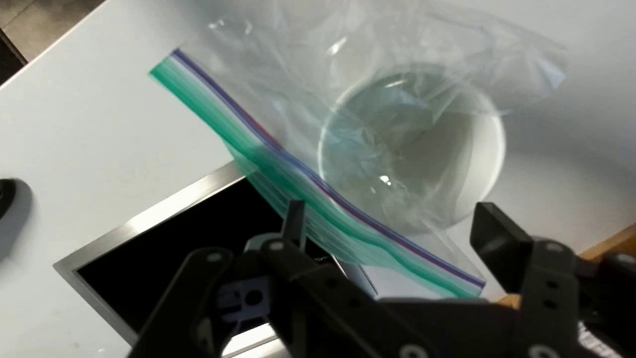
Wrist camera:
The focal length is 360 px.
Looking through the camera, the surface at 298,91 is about 287mm away.
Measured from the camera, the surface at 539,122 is 283mm away.
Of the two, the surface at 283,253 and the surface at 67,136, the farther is the surface at 67,136.
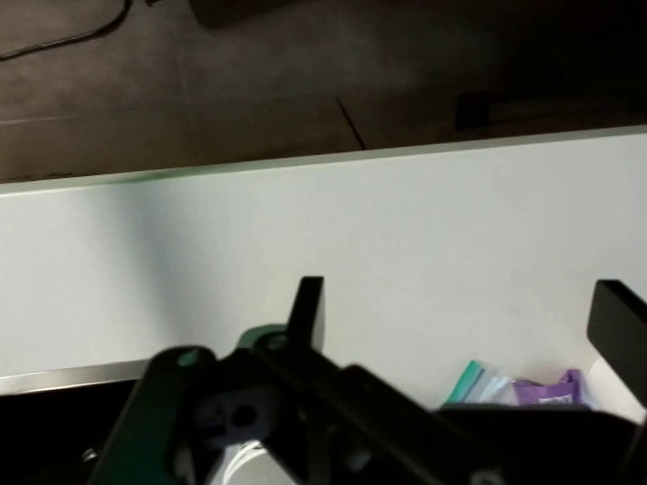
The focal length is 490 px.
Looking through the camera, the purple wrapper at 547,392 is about 440mm away.
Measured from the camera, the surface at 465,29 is 1098mm away.
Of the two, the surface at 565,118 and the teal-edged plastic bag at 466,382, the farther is the surface at 565,118.
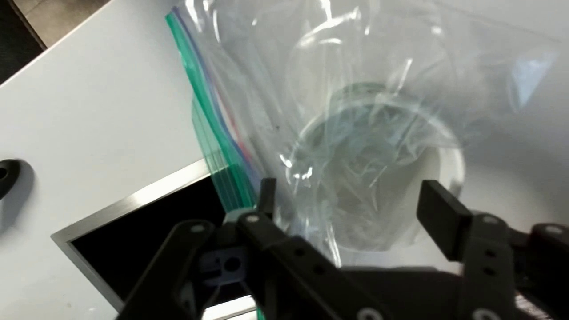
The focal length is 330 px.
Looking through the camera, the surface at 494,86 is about 254mm away.
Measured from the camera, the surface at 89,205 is 364mm away.
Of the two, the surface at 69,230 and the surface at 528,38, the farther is the surface at 69,230.
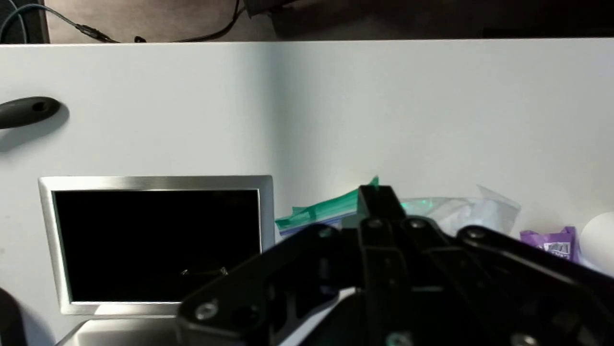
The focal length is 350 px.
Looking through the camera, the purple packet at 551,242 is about 415mm away.
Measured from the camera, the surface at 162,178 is 427mm away.
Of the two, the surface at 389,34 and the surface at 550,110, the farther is the surface at 389,34.
